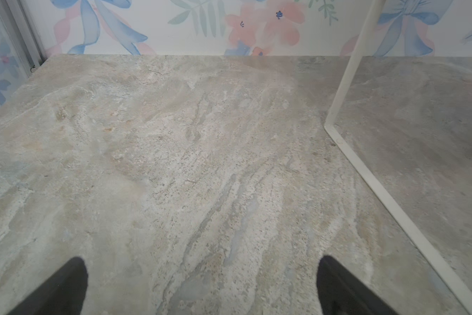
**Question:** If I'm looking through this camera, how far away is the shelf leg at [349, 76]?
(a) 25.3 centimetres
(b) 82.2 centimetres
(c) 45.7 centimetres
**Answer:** a

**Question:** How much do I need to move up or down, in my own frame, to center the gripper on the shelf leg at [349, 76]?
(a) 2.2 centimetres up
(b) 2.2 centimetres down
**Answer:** a

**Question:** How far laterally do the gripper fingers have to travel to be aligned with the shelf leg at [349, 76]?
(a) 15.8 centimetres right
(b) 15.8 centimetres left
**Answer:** a

